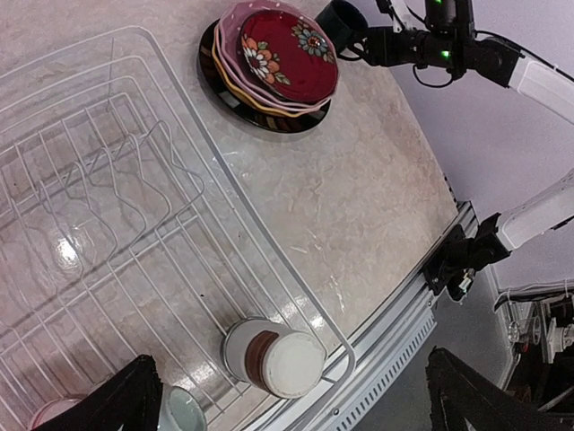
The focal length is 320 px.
How much do the fingers need to go left or right to get in line with the dish rack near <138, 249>? left by 6 inches
What forward distance along the gripper's axis separates the fingertips from the dish rack? ~8 inches
How far is the bowl near <288, 53> beyond where the jaws currently end, along the gripper axis? ~16 inches
